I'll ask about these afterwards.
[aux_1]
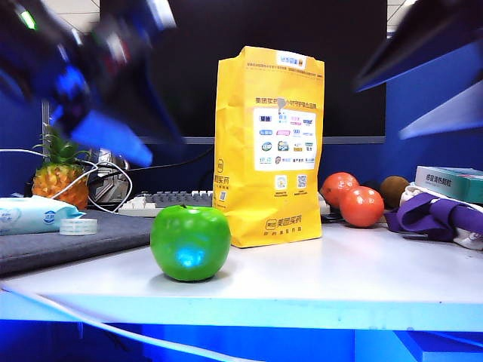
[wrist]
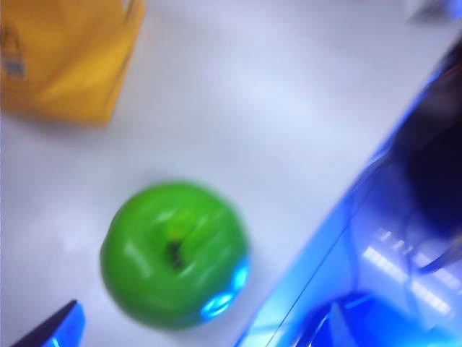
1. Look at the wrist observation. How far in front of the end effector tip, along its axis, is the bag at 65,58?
Approx. 14.5 cm.
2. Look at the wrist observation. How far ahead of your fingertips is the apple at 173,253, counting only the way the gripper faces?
Approx. 5.2 cm.
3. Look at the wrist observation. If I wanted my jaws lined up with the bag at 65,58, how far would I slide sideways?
Left 9.7 cm.
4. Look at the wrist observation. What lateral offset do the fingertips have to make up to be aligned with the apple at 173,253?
Left 2.1 cm.
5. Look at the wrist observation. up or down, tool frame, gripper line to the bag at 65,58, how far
Up 4.4 cm.
